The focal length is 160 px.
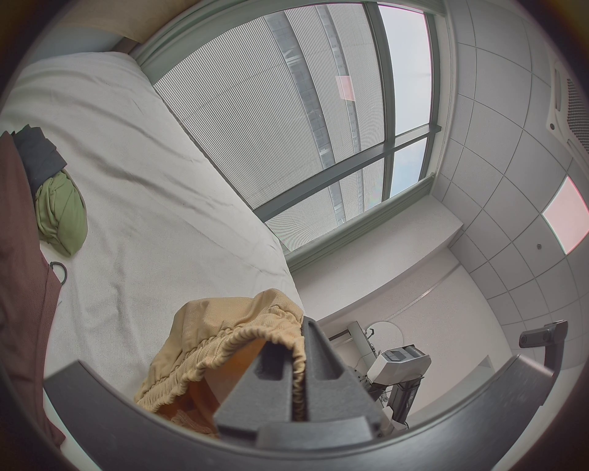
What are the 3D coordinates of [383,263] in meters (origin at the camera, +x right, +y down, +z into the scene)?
(1.236, 0.393, 2.002)

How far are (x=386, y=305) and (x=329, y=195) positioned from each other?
81.71 inches

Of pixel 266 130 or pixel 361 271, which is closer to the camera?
pixel 266 130

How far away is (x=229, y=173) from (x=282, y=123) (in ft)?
1.88

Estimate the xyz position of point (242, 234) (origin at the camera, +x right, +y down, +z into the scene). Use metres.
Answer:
(-0.296, -0.008, 0.889)

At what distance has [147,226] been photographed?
299mm

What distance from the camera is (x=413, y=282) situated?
7.510 feet

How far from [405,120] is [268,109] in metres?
1.57

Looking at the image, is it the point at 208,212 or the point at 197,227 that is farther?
the point at 208,212

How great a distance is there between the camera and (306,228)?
1.92 metres

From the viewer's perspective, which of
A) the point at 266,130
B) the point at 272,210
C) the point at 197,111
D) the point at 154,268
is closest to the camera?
the point at 154,268

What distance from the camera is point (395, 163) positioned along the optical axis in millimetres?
1733

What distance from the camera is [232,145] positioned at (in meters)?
1.04

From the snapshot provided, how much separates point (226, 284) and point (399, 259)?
2.24 metres

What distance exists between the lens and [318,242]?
202.4 centimetres

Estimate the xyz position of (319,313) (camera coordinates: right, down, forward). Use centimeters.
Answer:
(33.9, 104.2, 197.8)

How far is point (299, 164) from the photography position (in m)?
1.39

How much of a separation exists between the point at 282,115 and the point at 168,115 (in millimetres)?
764

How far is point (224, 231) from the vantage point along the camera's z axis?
27.20 inches

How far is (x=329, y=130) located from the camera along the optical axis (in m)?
1.23

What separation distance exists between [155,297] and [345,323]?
9.083ft

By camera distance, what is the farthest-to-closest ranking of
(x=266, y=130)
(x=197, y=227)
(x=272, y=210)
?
1. (x=272, y=210)
2. (x=266, y=130)
3. (x=197, y=227)
